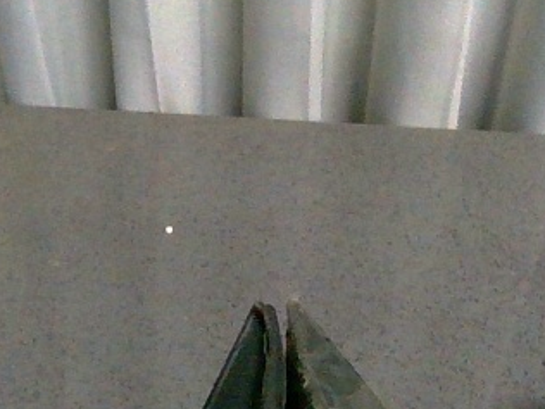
- What is the distance between the camera and the surface at 416,375 (millimetres)?
- Maybe 424 millimeters.
- From this vantage point, how far off is the surface at 494,57 (millimetres)?
- Somewhere near 701 millimeters.
- Tell me which of the surface at 237,214 and the surface at 478,294 is more distant from the lens.
- The surface at 237,214, it's more distant.
- When you look at this picture and think about how far things are from the camera, which would you say is nearer, the surface at 109,225 or the surface at 212,327?
- The surface at 212,327 is the nearer one.
- Kindly provide the distance between the surface at 416,375 and the surface at 212,327. Report lengths in millimetres.
- approx 129 millimeters
- quick q: the surface at 354,282 under 300 millimeters from the cam? (Y/N)
- N
